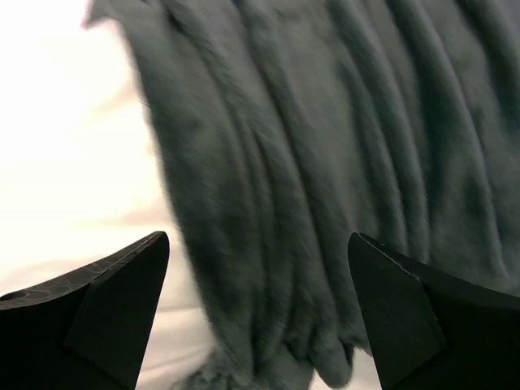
**Which side of the jaws is the bunched pillowcase seen at <325, 179> on in the picture, left or right?**
right

**Is the Euclidean distance from the gripper fingertips to the pillow seen at <73, 146> greater than 3 inches?**
Yes

**Assess: does a 3.8 inches forward motion of the gripper leave the fingertips short of the bunched pillowcase seen at <325, 179>?**
No

